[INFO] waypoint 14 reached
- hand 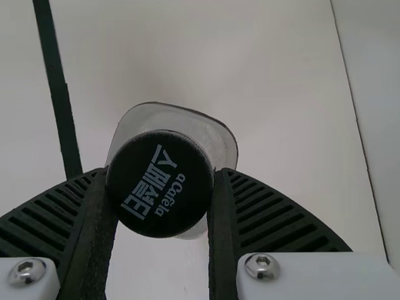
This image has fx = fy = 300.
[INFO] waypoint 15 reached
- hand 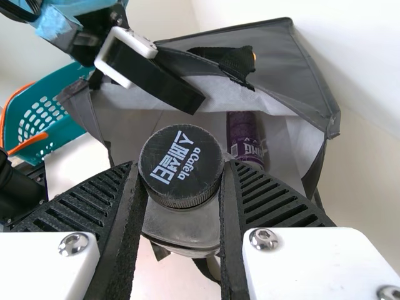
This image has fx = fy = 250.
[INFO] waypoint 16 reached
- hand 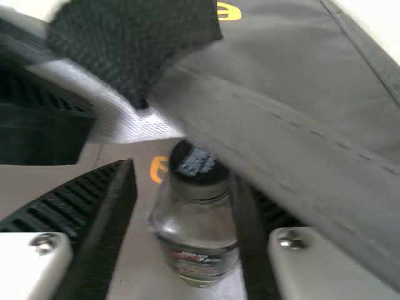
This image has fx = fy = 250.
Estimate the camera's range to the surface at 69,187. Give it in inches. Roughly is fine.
4 inches.
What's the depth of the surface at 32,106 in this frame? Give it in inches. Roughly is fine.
3 inches.
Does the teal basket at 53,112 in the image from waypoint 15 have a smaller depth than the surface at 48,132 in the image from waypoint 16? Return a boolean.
False
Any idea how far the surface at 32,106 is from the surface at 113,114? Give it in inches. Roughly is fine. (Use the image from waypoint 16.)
1 inch.
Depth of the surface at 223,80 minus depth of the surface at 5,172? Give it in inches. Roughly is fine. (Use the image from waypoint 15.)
-9 inches.
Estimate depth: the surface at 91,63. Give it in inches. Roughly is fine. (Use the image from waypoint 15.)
8 inches.
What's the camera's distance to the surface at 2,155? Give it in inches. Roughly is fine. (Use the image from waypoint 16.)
3 inches.
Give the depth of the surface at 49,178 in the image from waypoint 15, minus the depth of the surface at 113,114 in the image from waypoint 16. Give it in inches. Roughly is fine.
18 inches.
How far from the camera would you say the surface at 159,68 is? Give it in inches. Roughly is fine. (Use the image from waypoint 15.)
8 inches.
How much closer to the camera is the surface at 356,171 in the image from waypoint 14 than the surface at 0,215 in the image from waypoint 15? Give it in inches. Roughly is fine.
6 inches.
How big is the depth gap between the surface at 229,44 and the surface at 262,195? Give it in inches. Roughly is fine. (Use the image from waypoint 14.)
9 inches.
